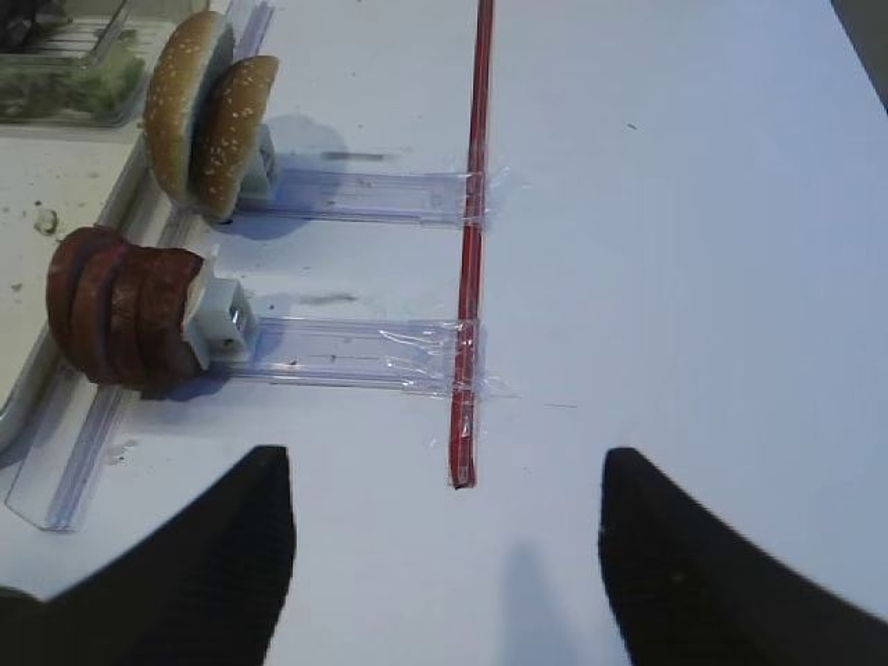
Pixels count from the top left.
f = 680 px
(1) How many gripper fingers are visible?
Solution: Two gripper fingers are visible.
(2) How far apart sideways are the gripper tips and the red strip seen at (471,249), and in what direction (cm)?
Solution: 1.5 right
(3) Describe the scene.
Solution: A white work surface has clear plastic channels and a long red strip taped down on it. Food items stand upright at the left, including seeded bread and reddish-brown round pieces, with a clear container of something green behind them. Two dark, blurry gripper fingers reach in from the bottom edge.
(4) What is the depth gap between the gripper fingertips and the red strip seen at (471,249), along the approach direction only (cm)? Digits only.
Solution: 26.4
